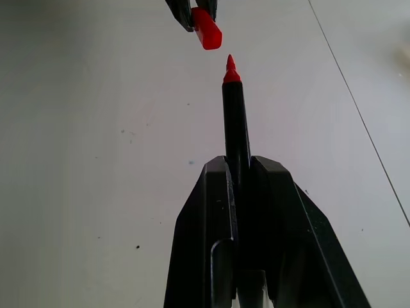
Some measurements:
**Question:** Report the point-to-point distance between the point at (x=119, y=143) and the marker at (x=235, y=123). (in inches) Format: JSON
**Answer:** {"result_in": 4.7}

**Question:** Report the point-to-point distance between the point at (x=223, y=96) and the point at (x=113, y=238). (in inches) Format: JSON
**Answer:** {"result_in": 4.5}

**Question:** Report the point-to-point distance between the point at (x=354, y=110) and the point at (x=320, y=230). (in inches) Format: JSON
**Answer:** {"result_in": 12.2}

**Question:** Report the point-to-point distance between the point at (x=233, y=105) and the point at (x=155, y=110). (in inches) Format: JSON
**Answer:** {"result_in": 5.1}

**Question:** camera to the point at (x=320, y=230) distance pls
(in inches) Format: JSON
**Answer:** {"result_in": 2.4}

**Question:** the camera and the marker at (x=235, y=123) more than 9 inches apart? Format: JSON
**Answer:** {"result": false}

